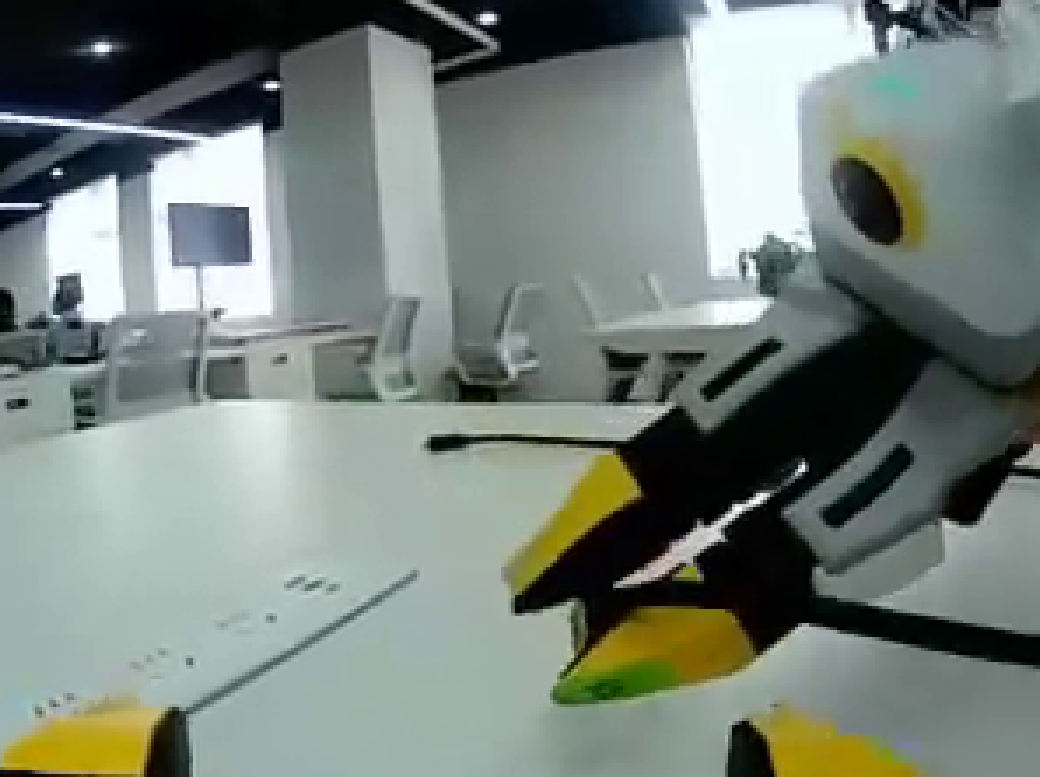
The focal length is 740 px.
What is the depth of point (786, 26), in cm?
380.1
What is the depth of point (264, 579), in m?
0.327
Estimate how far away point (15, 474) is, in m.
0.585
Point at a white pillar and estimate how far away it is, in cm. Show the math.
Location: (362, 166)
Edge pixels: (288, 214), (438, 202)
Size in the image = sqrt((438 - 288)^2 + (214 - 202)^2) = 150 px
True size: about 88.9 cm
Depth = focal length * true size / size in the image = 740 * 88.9 / 150 = 438.6 cm
